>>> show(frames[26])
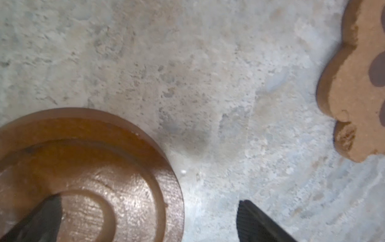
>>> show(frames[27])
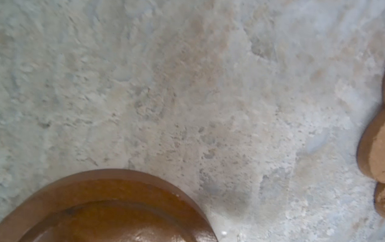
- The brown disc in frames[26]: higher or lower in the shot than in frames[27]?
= higher
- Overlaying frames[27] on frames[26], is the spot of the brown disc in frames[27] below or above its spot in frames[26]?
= below
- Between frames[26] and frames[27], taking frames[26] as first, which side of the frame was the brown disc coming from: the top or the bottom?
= the top
